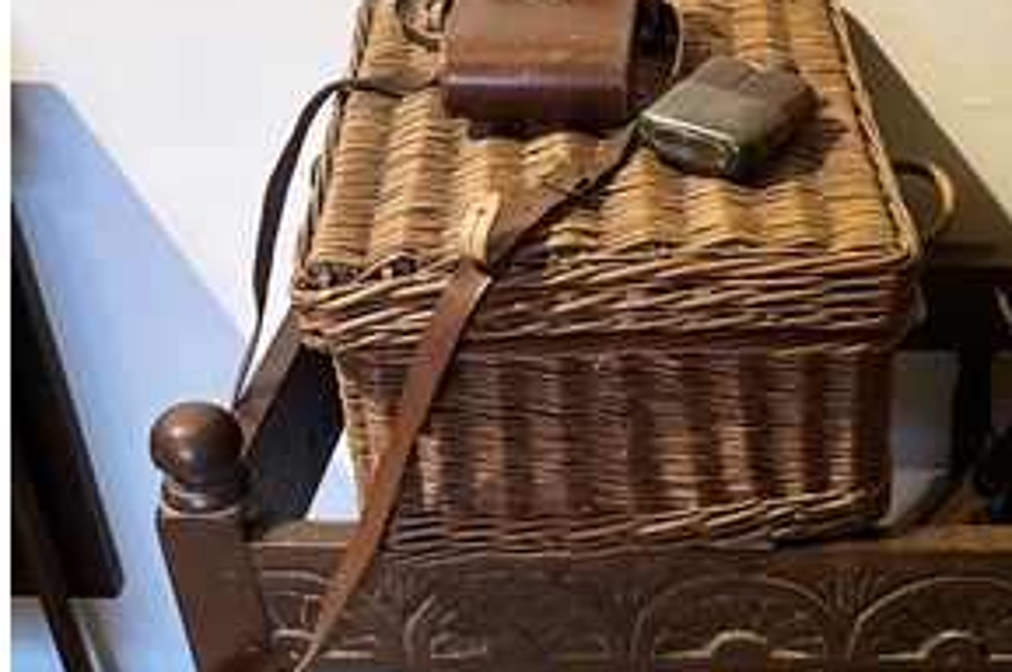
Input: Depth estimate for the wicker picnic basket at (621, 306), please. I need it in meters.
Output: about 1.473 m
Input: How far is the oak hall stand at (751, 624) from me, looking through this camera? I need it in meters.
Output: about 1.617 m
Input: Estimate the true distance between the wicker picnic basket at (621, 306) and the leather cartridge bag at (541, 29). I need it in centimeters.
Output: about 22.4 cm
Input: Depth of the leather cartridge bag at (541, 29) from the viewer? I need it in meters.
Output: about 1.582 m
